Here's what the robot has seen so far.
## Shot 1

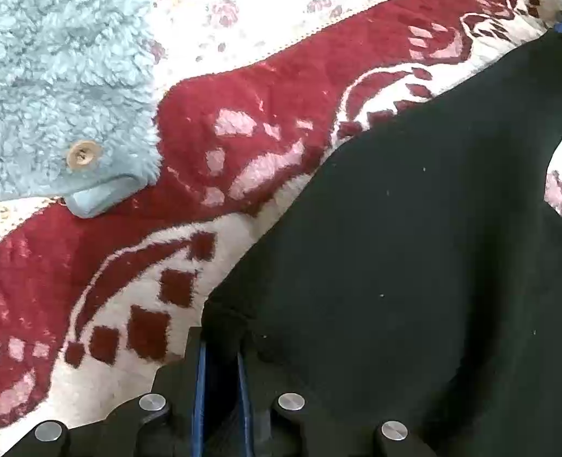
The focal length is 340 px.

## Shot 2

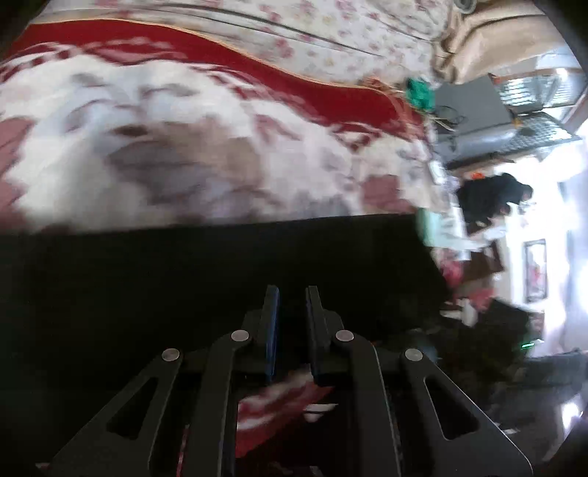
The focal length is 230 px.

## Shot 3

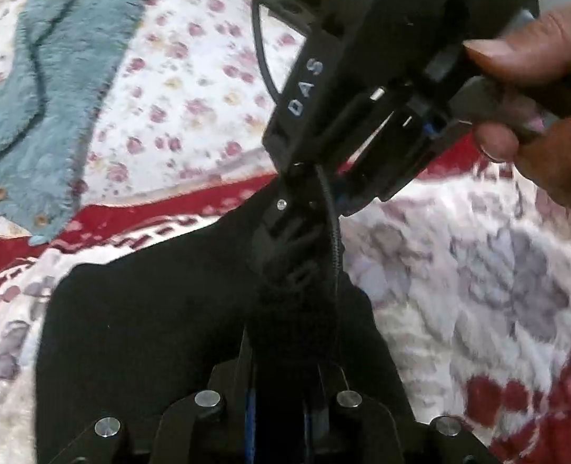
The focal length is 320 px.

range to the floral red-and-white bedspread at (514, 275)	9.7 in
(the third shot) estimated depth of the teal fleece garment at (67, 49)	15.6 in
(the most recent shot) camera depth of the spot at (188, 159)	18.7 in
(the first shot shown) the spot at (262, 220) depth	8.6 in
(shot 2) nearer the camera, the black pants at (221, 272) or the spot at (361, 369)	the spot at (361, 369)
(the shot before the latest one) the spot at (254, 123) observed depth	7.9 in
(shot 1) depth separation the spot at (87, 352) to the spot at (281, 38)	4.6 in
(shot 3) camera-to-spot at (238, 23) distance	18.2 in
